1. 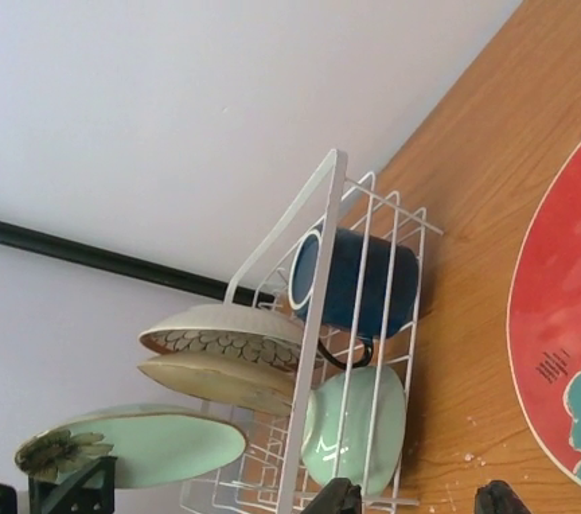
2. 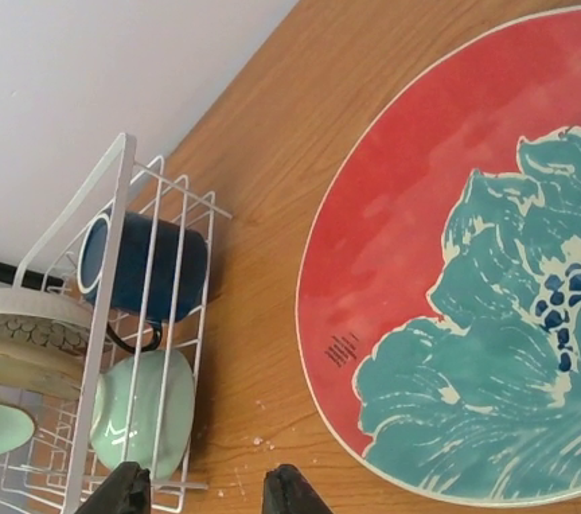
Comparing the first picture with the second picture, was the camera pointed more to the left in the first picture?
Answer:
yes
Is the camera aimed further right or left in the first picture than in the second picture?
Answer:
left
